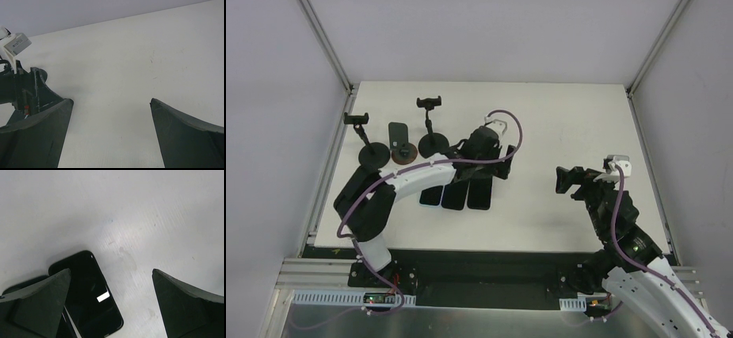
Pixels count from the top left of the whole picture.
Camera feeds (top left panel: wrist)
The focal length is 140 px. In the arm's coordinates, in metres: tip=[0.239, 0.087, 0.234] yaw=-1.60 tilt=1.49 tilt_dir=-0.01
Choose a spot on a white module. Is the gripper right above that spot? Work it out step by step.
White module: at (16, 44)
Spot straight below the gripper: (136, 143)
Error right in the image ≈ -0.167 m
Error up in the image ≈ 0.126 m
Image right, in the arm's axes = (cos(yaw), sin(yaw)) = (cos(-1.60), sin(-1.60)) = (-0.029, -1.000)
Image up, in the arm's axes = (-sin(yaw), cos(yaw)) = (1.000, -0.029)
Move = error right × image right + error up × image up = -0.167 × (-0.029, -1.000) + 0.126 × (1.000, -0.029) = (0.131, 0.163) m
New position = tip + move = (0.239, 0.087) + (0.131, 0.163) = (0.370, 0.250) m
Distance to move = √(0.131² + 0.163²) = 0.209 m
Lined up (within 0.02 m)? 0.209 ≥ 0.02, so no
